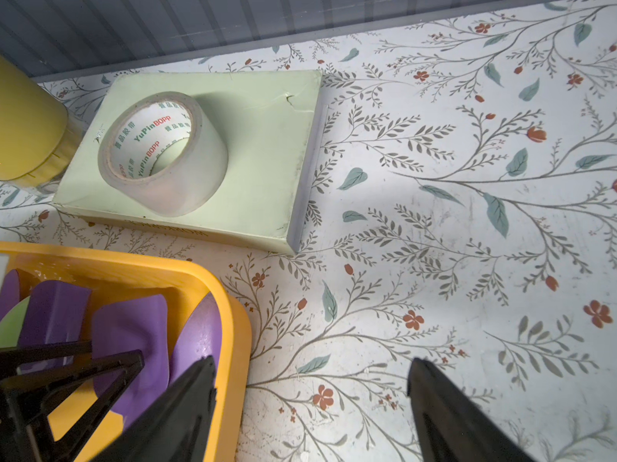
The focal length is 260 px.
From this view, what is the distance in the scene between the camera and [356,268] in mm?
232

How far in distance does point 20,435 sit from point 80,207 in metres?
0.198

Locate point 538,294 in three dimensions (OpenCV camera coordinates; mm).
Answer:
(177, 46, 196)

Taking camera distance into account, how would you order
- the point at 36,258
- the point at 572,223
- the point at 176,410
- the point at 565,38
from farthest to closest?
the point at 565,38 → the point at 36,258 → the point at 572,223 → the point at 176,410

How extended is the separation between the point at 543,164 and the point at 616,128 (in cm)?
7.1

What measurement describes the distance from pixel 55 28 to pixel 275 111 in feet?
1.490

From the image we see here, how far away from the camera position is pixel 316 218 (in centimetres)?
25.8

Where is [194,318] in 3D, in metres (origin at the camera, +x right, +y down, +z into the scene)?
(-0.097, 0.070, 0.227)

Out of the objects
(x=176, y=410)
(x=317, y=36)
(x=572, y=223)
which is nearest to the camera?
(x=176, y=410)

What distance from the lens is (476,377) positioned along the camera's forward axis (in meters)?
0.187

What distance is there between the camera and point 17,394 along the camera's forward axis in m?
0.149

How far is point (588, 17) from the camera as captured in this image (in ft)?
0.884

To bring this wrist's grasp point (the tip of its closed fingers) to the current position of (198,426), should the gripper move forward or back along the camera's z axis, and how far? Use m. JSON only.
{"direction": "back", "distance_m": 0.017}

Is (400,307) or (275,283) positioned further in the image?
(275,283)

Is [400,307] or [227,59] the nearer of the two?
[400,307]

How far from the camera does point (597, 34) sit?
26.0 centimetres

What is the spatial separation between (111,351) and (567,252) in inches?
15.04

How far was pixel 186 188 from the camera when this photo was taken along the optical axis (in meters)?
0.221

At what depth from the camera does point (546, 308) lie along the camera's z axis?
0.628 feet

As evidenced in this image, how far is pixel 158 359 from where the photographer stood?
0.730 feet

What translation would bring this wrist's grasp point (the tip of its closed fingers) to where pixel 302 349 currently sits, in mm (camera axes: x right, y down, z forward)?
(-8, 43, 122)

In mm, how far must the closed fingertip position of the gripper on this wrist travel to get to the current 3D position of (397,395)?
133

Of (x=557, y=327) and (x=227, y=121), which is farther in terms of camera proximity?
(x=227, y=121)

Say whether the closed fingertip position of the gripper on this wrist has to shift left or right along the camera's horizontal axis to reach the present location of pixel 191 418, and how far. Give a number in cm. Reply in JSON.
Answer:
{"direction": "left", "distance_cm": 3.6}

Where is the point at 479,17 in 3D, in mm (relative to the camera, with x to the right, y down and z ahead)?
(206, -240, 302)

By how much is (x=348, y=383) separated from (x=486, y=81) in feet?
1.025

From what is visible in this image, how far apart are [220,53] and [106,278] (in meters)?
0.321
